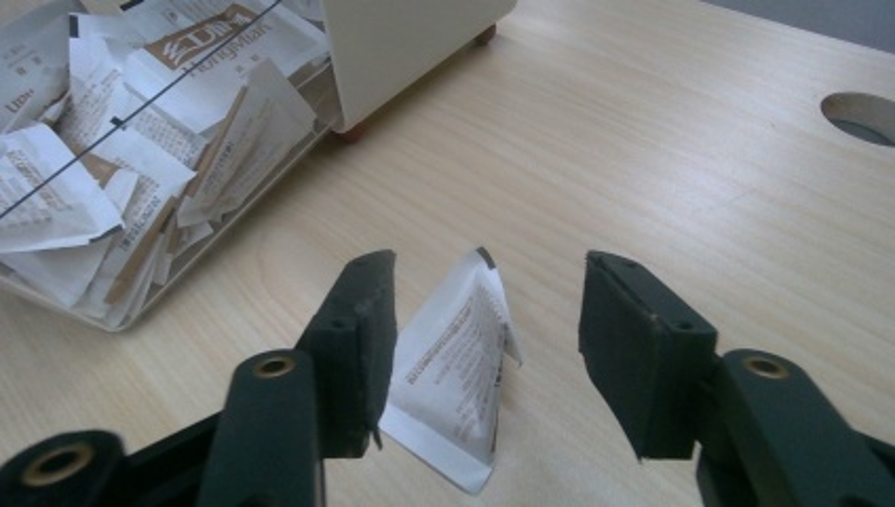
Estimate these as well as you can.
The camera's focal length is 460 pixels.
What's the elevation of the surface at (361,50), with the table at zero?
4.8 centimeters

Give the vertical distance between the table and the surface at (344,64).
4.7 centimeters

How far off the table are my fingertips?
5.5 centimeters

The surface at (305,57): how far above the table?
5.3 centimeters

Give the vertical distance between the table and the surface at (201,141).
4.5 centimeters

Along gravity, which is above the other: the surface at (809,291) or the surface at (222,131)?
The surface at (222,131)

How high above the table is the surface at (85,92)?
4.6 centimeters

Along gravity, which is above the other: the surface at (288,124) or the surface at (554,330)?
The surface at (288,124)

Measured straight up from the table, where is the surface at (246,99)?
5.5 centimeters

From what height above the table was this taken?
14.7 centimeters

